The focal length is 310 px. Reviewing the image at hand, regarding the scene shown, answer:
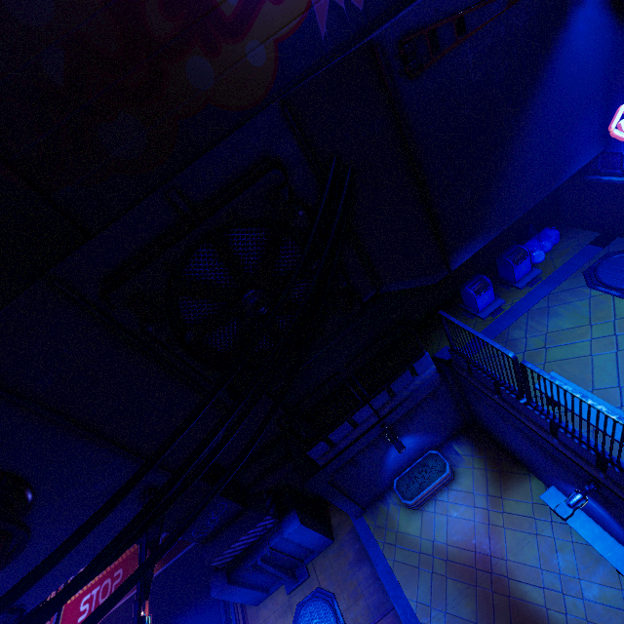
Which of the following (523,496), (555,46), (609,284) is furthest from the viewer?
(523,496)

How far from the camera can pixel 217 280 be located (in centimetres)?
693

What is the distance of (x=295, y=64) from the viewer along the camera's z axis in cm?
704

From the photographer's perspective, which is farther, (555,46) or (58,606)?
(555,46)

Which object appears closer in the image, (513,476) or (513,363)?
(513,363)

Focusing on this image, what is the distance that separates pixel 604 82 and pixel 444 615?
15.4m

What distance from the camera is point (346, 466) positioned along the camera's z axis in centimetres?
1099

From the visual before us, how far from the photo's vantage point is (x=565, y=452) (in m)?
7.44

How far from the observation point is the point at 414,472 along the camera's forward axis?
12.1 meters

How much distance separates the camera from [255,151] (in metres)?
6.58

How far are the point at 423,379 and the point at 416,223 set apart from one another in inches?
215

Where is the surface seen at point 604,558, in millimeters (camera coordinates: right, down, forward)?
(7879, 6621, 8391)

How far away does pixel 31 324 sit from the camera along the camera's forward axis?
5.82 metres

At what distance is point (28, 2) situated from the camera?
17.1ft

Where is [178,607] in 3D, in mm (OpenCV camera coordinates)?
(-6072, 13500, 14234)

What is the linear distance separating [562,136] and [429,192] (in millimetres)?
4044

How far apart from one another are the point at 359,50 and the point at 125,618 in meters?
23.9

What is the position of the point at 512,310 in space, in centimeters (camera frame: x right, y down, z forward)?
(689, -5, 1073)

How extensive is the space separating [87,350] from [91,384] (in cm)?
71

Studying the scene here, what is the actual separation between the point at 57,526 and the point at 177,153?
8785mm

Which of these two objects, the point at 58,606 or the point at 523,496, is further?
the point at 523,496

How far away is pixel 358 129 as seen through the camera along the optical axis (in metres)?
6.33

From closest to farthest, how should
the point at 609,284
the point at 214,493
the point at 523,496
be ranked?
1. the point at 214,493
2. the point at 609,284
3. the point at 523,496
